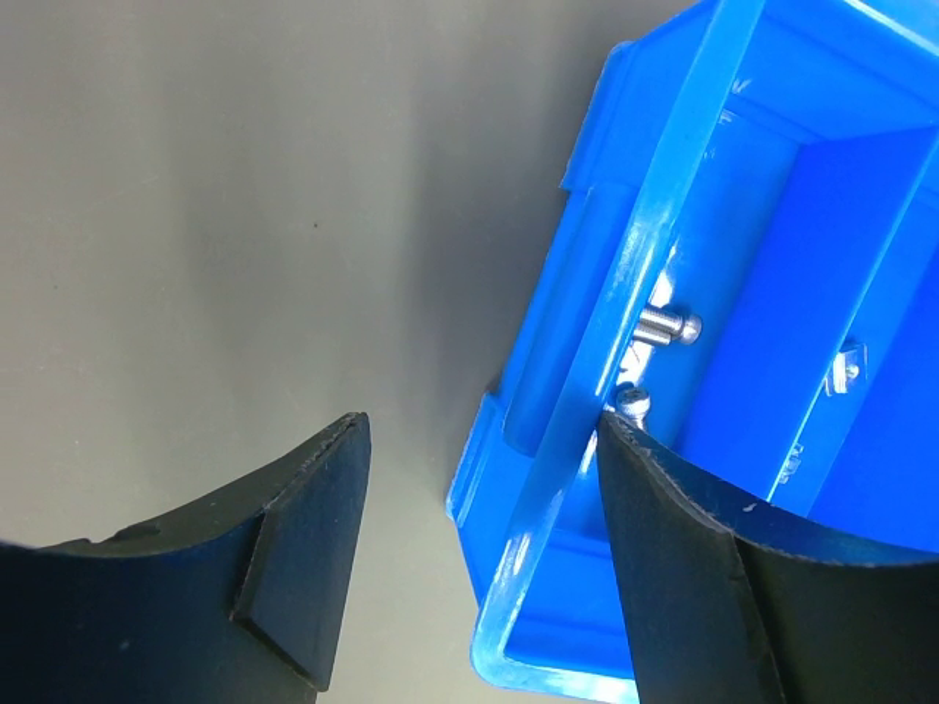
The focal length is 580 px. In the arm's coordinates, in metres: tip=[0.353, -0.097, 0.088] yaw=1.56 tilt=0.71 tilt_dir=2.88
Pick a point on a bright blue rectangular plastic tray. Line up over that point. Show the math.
Bright blue rectangular plastic tray: at (751, 182)
Going straight down, the gripper lands at: (444, 369)
Gap right in the image: about 0.112 m
Gap up in the image: about 0.068 m
Image right, in the arm's axes = (cos(yaw), sin(yaw)) = (cos(1.56), sin(1.56)) = (0.011, 1.000)
Image up, in the arm's axes = (-sin(yaw), cos(yaw)) = (-1.000, 0.011)
Move = gap right * image right + gap up * image up = 0.112 * (0.011, 1.000) + 0.068 * (-1.000, 0.011) = (-0.067, 0.113) m
Target = tip + move = (0.353, -0.097) + (-0.067, 0.113) = (0.286, 0.016) m
Distance to move = sqrt((-0.067)^2 + 0.113^2) = 0.131 m
Already lined up (within 0.02 m)? 0.131 >= 0.02, so no
